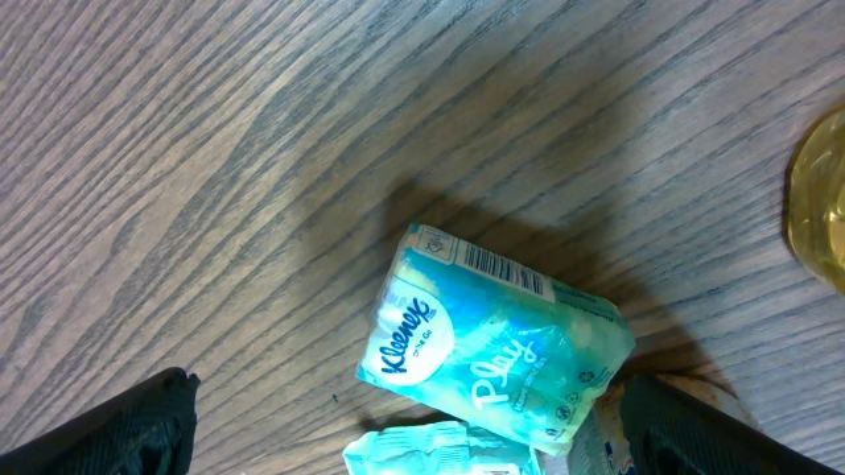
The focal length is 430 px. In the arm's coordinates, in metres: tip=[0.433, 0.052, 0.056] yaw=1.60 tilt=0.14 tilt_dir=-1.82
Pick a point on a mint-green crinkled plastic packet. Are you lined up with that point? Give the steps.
Mint-green crinkled plastic packet: pixel (497, 345)
Where the gripper would land: (434, 310)
Error right in the picture ≈ 0.019 m
Error up in the picture ≈ -0.011 m
Picture right, in the arm's axes = (cos(yaw), sin(yaw)) = (cos(1.60), sin(1.60)) = (-0.029, 1.000)
Picture up, in the arm's axes = (-sin(yaw), cos(yaw)) = (-1.000, -0.029)
Move = error right × picture right + error up × picture up = 0.019 × (-0.029, 1.000) + (-0.011) × (-1.000, -0.029) = (0.010, 0.019) m
Target = tip + move = (0.433, 0.052) + (0.010, 0.019) = (0.443, 0.071) m
Distance to move = √(0.010² + 0.019²) = 0.021 m
Lined up (within 0.02 m)? 0.021 ≥ 0.02, so no
